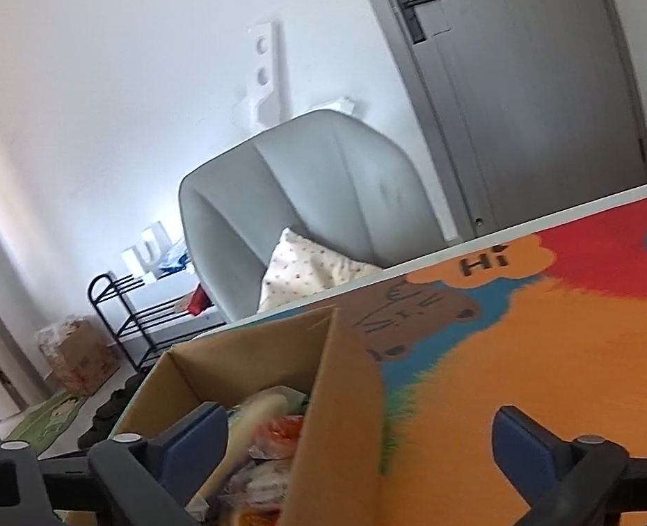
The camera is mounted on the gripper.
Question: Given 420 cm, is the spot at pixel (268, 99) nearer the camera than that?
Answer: yes

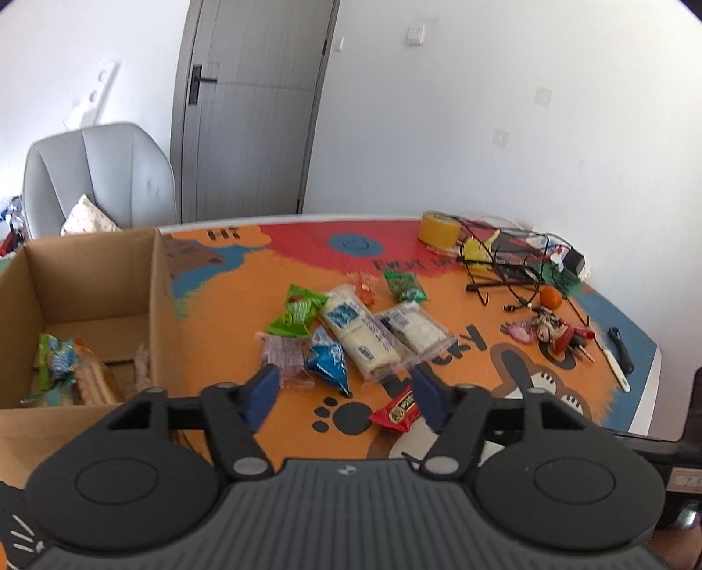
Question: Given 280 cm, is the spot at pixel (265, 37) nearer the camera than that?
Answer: yes

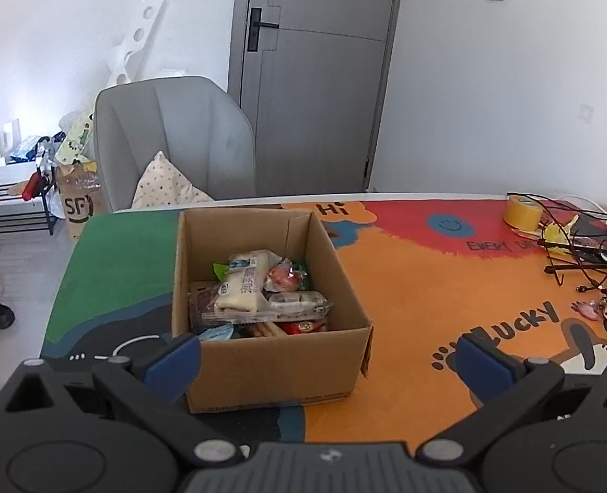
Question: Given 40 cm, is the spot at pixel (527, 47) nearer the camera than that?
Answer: no

